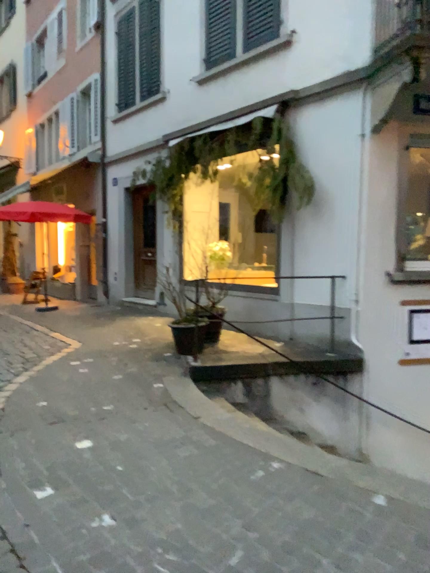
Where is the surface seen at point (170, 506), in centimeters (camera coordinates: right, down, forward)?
(-22, 115, 240)

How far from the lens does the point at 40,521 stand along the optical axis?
7.56 ft

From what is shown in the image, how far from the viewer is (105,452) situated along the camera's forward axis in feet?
10.00

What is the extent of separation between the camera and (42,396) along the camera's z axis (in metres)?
4.22

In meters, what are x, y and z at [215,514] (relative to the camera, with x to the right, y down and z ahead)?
(0.00, 1.16, 2.31)

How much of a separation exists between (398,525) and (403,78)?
12.7 ft

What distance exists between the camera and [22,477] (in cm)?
277

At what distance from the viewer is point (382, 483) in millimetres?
2619

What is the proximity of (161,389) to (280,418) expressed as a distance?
3.72 ft

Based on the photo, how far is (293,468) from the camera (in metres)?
2.81

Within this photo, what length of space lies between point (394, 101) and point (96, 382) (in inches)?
156

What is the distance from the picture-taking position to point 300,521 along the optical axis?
2.24 m

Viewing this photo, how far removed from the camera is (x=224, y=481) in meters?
2.64

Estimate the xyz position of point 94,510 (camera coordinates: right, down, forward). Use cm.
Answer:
(-61, 117, 238)

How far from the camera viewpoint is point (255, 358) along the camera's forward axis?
4902 mm
